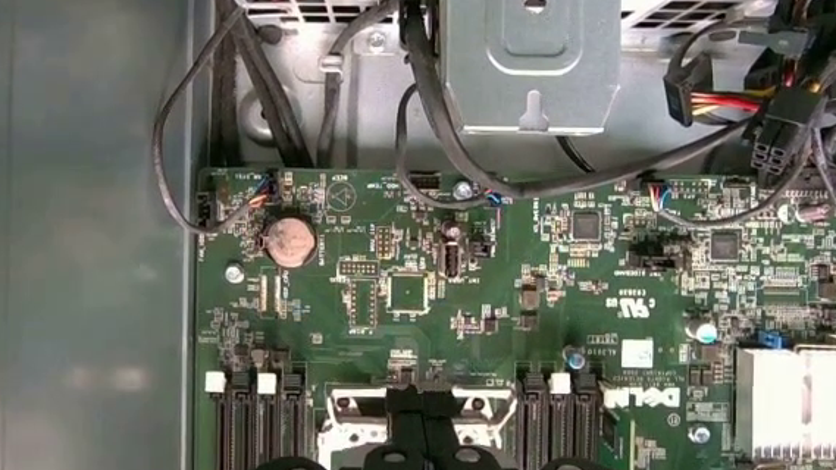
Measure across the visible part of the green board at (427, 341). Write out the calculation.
Real size ≈ 22.6 cm
Edge pixels: (195, 332), (734, 354)
Size in the image = √((734 - 195)² + (354 - 332)²) = 539 px
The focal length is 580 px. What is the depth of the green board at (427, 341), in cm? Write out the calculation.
Depth = focal length × real size / size in the image = 580 × 22.6 / 539 = 24.3 cm
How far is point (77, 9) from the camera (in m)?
0.151
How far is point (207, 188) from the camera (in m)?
0.242
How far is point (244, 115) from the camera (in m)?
0.259
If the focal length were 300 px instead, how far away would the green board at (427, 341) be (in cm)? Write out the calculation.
Depth = focal length × real size / size in the image = 300 × 22.6 / 539 = 12.6 cm
